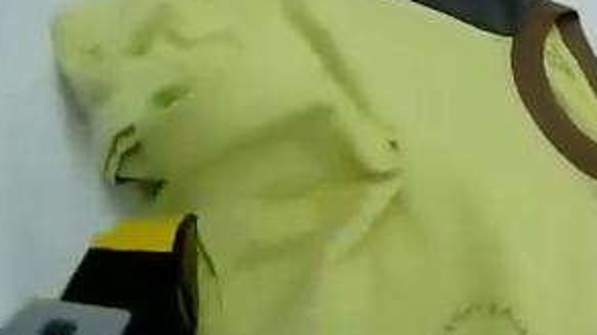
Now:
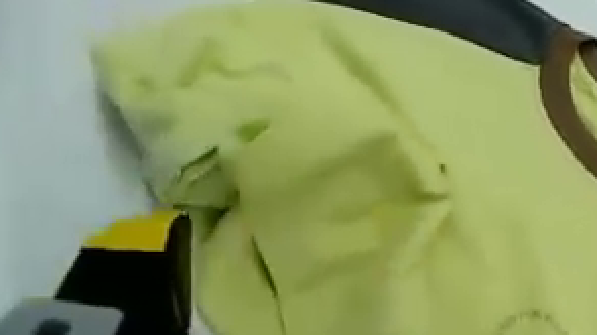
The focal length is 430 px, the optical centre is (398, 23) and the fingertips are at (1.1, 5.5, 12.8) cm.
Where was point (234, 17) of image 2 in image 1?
out of view
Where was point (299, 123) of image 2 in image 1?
[232, 93]
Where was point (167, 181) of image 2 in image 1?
[105, 153]
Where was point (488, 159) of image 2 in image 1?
[451, 137]
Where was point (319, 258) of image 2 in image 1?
[255, 238]
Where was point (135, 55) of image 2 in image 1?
[90, 23]
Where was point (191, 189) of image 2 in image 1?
[126, 161]
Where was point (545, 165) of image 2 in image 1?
[514, 146]
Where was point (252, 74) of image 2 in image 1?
[207, 42]
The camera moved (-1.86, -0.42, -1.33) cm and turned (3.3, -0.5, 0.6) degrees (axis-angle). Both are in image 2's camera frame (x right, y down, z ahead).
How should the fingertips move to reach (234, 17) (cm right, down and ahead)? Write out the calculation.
In image 1: out of view, so can't triangulate
Estimated depth ≈ 24.9 cm
Right of the camera ≈ -10.0 cm
Down from the camera ≈ -0.4 cm
Offset = (right, down, depth) - fingertips = (-10.0, -0.4, 24.9) - (1.1, 5.5, 12.8) = (-11.1, -5.9, 12.1) cm
Between the fingers? no
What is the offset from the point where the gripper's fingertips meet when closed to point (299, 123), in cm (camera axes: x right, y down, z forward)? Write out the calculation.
In image 1: (232, 93)
Lens distortion: too large to triangulate
Estimated depth ≈ 15.3 cm
Right of the camera ≈ -3.6 cm
Down from the camera ≈ 3.7 cm
Offset = (right, down, depth) - fingertips = (-3.6, 3.7, 15.3) - (1.1, 5.5, 12.8) = (-4.7, -1.8, 2.5) cm
Between the fingers? no
